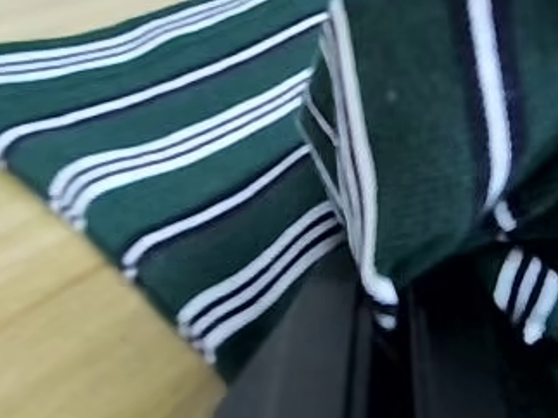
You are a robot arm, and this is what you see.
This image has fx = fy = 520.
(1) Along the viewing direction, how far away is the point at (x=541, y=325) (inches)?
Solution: approximately 2.6 inches
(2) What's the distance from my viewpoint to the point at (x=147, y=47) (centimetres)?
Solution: approximately 15.2 centimetres
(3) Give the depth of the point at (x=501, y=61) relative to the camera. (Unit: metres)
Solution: approximately 0.059 metres
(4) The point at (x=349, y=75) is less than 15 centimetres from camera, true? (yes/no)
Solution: yes
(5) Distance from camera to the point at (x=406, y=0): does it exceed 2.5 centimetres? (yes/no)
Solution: yes
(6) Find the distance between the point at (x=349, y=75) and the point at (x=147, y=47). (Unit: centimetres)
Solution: approximately 10.0 centimetres
